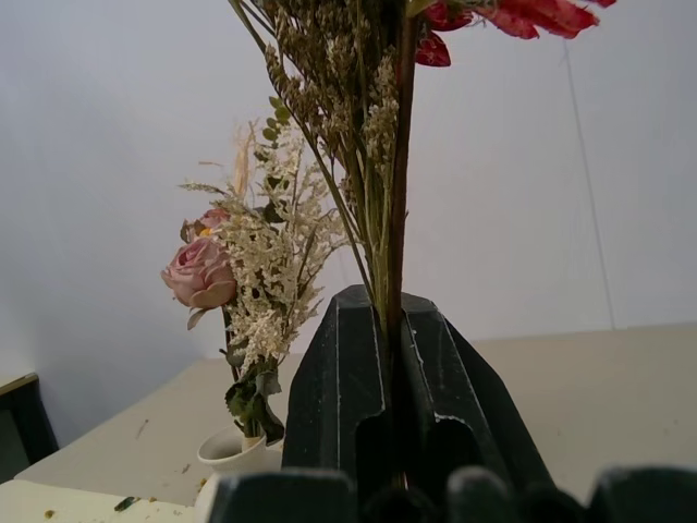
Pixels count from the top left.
Query: At what distance from the camera does the stems seen at <394, 251> appear? I need it in cm. A rough figure will do. Leave out the unit.
Result: 8
Query: Which one is deeper in the image, the spot at <403, 163> or the spot at <191, 485>?
Result: spot at <191, 485>
Query: the spot at <386, 252> or the spot at <621, 324> nearer to camera
Result: spot at <386, 252>
Query: Where along the depth axis is the spot at <284, 260>, counting from the camera? I need it in cm. A rough figure will do. Leave out the unit.
Result: 26
Query: Guess how far the spot at <370, 219> is from the lens. I need it in cm. A rough figure will do. Leave out the unit.
Result: 8
Query: Camera-to-spot at <466, 343> range? I need it in cm. A rough figure will do. Leave out the unit.
Result: 7
